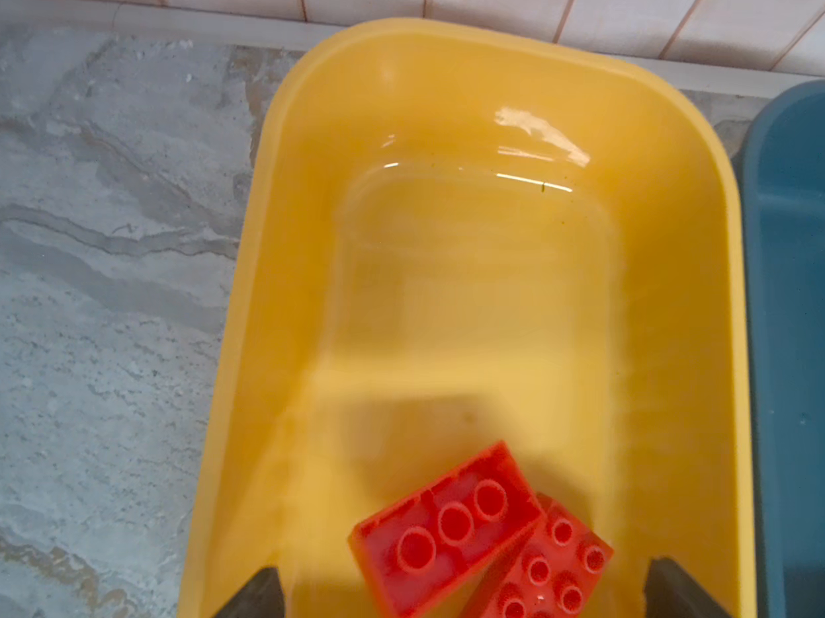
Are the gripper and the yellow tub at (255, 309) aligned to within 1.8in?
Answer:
No
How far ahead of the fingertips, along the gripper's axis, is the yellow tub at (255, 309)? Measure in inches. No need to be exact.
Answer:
2
